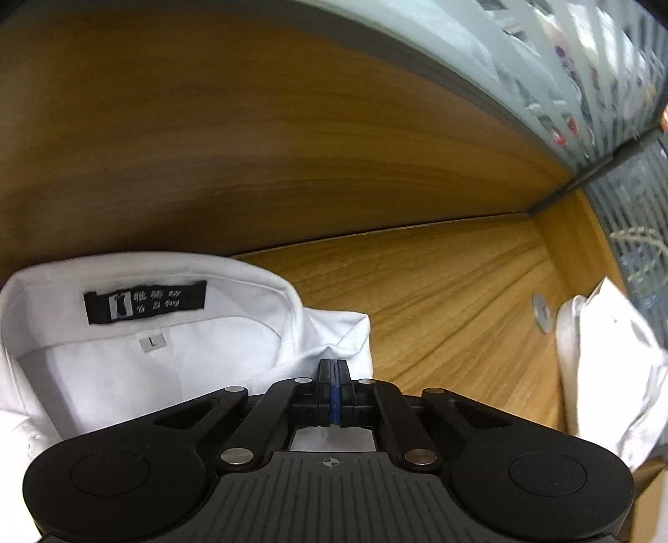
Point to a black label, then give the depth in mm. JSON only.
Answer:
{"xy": [144, 301], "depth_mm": 122}

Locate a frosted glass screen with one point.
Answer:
(564, 63)

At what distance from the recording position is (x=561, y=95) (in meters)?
0.157

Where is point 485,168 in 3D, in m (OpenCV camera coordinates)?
(0.121, -0.097, 0.213)

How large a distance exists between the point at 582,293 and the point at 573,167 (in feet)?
0.845

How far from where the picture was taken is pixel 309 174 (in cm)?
13.5

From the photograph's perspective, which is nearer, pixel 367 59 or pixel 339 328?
pixel 367 59

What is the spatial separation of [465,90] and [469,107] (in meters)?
0.015

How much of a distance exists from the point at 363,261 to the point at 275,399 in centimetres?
14.4

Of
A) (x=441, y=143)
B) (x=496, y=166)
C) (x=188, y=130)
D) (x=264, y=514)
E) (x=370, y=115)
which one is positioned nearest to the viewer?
(x=264, y=514)

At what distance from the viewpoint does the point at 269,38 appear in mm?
62

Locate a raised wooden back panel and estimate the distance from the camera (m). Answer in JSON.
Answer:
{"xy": [251, 146], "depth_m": 0.102}

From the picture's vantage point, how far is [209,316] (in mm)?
146

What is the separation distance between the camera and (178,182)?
0.101 metres

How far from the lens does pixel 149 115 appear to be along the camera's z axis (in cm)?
6.8

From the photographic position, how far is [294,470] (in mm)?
59

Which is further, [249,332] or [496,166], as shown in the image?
[496,166]

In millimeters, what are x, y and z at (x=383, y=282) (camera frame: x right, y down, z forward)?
(38, -5, 230)

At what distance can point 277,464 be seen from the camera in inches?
2.41

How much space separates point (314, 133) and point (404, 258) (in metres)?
0.161
